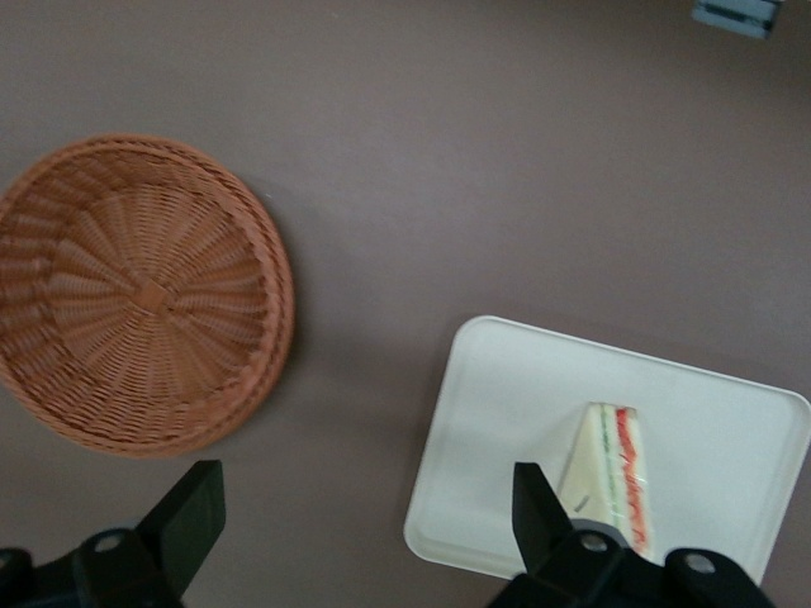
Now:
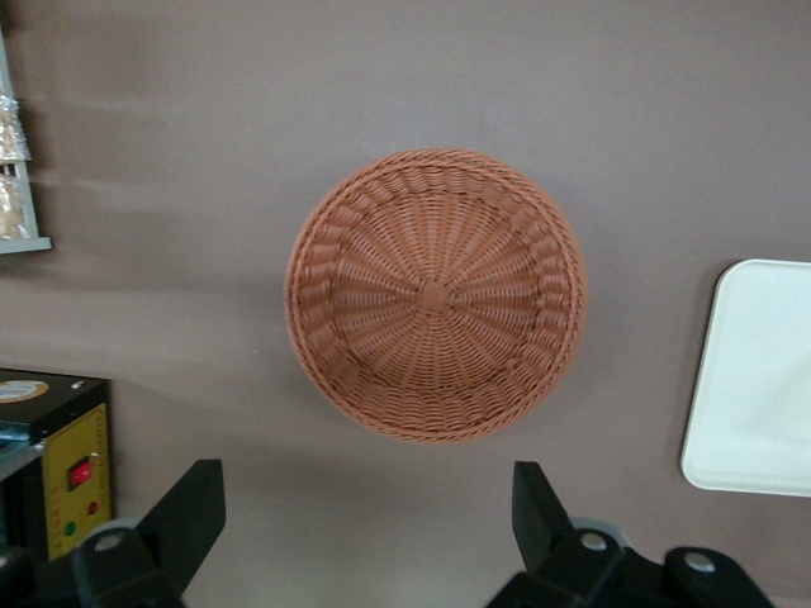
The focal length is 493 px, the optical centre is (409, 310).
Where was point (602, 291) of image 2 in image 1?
[339, 324]
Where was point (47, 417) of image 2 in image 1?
out of view
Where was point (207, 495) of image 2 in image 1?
on the gripper
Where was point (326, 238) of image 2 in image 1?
[36, 210]
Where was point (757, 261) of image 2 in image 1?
[496, 319]
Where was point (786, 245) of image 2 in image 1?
[529, 308]
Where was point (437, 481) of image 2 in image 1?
[142, 505]
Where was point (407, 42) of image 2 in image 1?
[169, 34]
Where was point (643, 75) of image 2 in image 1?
[399, 111]
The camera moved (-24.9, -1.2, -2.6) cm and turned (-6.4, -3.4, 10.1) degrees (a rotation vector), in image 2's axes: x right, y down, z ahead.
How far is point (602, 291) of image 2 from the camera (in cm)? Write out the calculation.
Same point in image 1: (339, 324)
Lens distortion: small
With the camera's turn undone = (339, 324) rotated by (6.4, 3.4, -10.1) degrees = (367, 279)
Disparity in x = 367 - 602 = -235 px
Pixels from centre = 367 - 409 = -42 px
Depth = (focal length * move right - pixels from centre * move ahead) / disparity = (493 * (-24.9) - (-42) * (-2.6)) / (-235) = (-12275.7 - 109.2) / (-235) = -12384.9 / (-235) = 52.7 cm
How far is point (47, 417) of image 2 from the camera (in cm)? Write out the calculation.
Same point in image 1: out of view, so can't triangulate
Depth ≈ 47.1 cm
